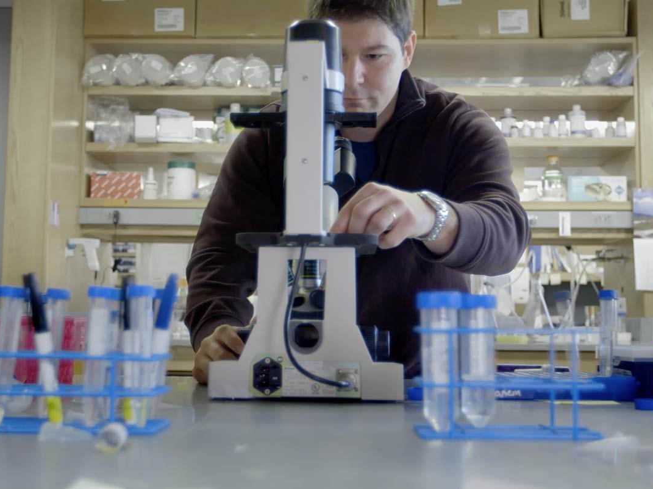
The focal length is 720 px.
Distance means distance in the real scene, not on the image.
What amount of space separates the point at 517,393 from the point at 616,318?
1.04 ft

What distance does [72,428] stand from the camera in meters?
0.64

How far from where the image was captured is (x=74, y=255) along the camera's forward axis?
294cm

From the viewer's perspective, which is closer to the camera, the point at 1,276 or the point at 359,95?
the point at 359,95

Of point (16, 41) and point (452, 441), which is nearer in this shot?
point (452, 441)

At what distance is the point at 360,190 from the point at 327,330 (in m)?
0.19

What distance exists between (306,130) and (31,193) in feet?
7.13

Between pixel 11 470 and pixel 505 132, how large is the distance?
2.73 metres

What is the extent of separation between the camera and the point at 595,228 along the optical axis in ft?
9.85

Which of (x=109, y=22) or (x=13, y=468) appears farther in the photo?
(x=109, y=22)

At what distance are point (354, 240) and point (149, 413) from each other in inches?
12.6

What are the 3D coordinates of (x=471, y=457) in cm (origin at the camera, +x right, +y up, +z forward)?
(12, -18, 59)

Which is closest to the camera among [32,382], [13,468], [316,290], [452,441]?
[13,468]

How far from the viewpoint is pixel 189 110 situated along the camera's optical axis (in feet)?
10.6

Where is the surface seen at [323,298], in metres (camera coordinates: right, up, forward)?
(0.00, -0.07, 0.95)

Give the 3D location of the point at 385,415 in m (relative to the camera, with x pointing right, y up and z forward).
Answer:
(0.07, -0.20, 0.83)

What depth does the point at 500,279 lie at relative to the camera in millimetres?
2833

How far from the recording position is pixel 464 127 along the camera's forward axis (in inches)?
56.0

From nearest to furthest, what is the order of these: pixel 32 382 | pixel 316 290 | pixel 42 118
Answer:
pixel 32 382 < pixel 316 290 < pixel 42 118

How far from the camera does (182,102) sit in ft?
10.3

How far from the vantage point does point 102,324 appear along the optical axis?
2.27 feet

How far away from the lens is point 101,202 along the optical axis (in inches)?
118

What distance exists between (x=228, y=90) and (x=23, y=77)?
2.64ft
